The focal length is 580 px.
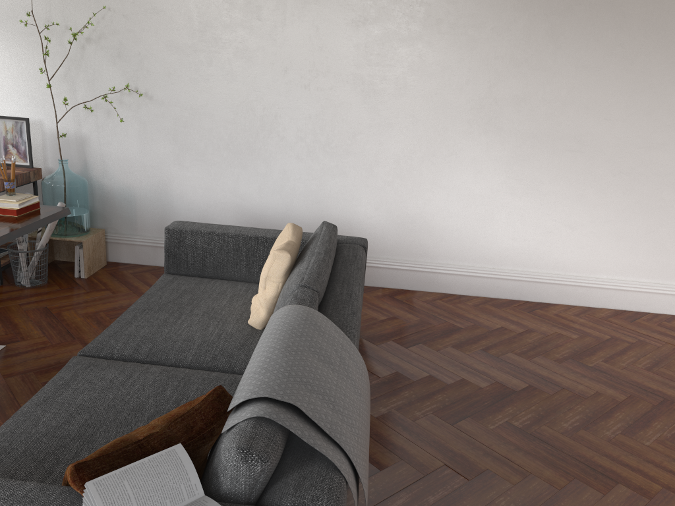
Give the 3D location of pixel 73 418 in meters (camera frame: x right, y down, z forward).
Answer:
(-0.93, 0.54, 2.05)

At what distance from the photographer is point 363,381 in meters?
2.06

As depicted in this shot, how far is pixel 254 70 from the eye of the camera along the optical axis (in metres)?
4.27

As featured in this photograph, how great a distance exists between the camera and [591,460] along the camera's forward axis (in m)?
2.70

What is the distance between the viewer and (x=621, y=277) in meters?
4.56

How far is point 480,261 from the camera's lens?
15.1 feet

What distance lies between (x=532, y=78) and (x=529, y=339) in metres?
1.85

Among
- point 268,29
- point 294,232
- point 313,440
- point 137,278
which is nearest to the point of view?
point 313,440

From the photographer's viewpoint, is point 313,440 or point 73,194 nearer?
point 313,440

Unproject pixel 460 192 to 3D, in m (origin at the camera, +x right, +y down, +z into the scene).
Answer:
(0.93, -0.56, 4.44)

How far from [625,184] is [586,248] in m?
0.54

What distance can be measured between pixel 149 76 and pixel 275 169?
1143 millimetres

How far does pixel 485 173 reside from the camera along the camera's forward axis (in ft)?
14.4

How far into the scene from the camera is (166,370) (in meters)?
2.44

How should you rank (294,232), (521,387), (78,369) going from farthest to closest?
(521,387)
(294,232)
(78,369)

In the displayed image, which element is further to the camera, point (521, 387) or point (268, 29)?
point (268, 29)

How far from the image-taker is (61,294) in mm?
4073

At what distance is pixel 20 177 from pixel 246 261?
1940 millimetres

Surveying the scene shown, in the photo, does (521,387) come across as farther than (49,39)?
No

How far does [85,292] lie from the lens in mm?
4128

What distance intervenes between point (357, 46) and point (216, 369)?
2672 millimetres

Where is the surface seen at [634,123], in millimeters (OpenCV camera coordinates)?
(2134, -1022, 4199)

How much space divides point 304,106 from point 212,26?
86cm
